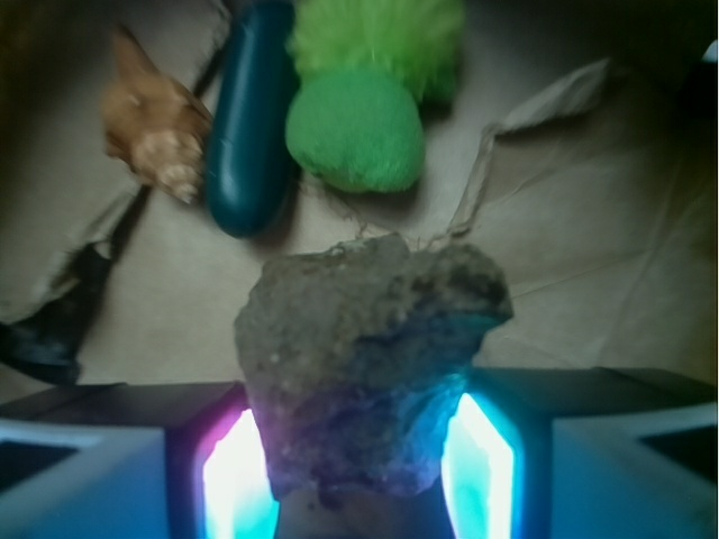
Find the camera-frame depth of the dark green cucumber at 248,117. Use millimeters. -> Approx. 102 mm.
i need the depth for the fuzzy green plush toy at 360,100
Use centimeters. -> Approx. 8.5 cm.
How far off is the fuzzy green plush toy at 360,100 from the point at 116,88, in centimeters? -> Approx. 7.3 cm.
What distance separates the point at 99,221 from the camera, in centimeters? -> Approx. 12.1 cm.
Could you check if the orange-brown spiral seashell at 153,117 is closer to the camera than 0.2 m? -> Yes.
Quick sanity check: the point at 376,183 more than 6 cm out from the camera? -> Yes.
